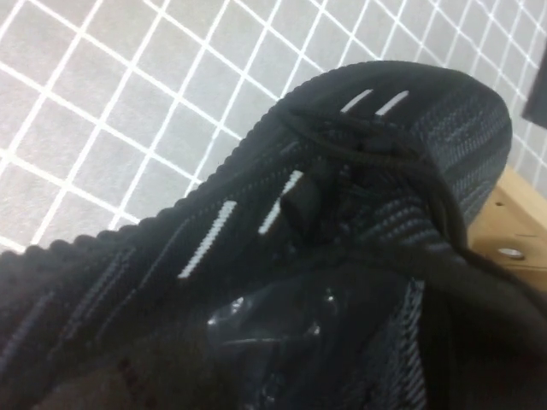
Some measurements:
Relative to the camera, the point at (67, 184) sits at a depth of 348 mm.
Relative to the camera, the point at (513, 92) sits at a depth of 613 mm.
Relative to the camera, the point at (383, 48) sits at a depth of 504 mm.
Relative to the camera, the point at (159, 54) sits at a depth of 384 mm.
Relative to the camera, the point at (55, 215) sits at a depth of 344 mm.
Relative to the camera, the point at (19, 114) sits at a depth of 334 mm.
